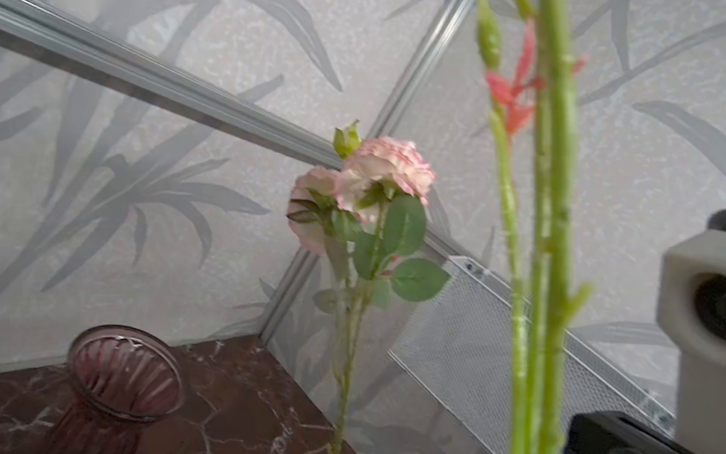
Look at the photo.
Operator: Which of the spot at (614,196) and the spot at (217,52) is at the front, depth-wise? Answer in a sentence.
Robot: The spot at (614,196) and the spot at (217,52) differ in depth, and the closer of them is the spot at (217,52).
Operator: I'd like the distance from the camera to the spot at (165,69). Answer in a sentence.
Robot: The range from the camera to the spot at (165,69) is 48.9 cm.
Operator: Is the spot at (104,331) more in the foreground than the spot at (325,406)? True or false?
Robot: true
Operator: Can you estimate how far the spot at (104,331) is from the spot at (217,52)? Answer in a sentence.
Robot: As the crow flies, the spot at (217,52) to the spot at (104,331) is 34.5 cm.
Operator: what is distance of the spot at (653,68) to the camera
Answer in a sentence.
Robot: The spot at (653,68) sits 73.5 cm from the camera.
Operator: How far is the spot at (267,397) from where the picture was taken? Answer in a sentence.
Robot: The spot at (267,397) appears at a camera distance of 80.7 cm.
